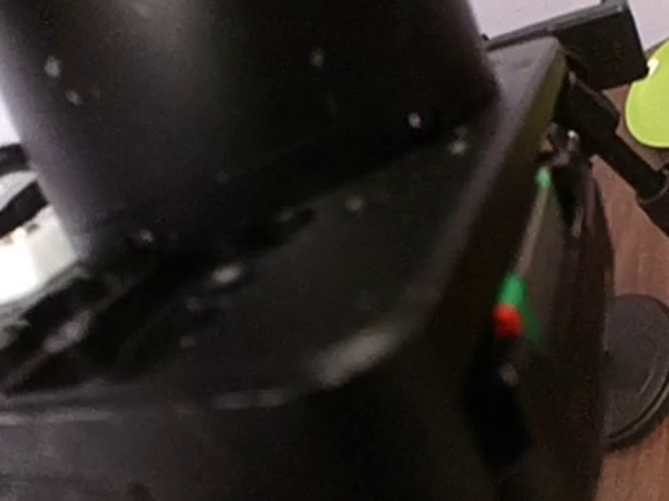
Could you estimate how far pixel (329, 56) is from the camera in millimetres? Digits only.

53

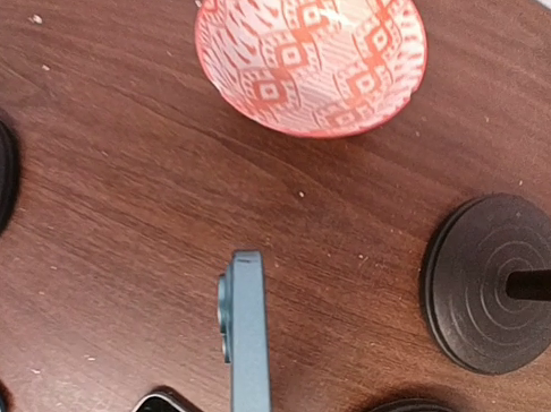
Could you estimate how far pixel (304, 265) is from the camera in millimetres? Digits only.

217

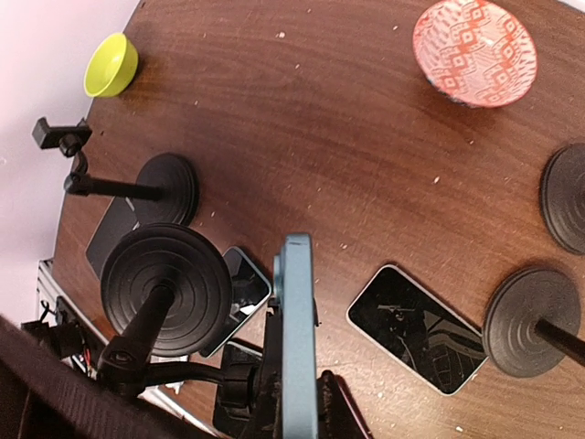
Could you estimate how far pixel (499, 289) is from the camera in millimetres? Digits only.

244

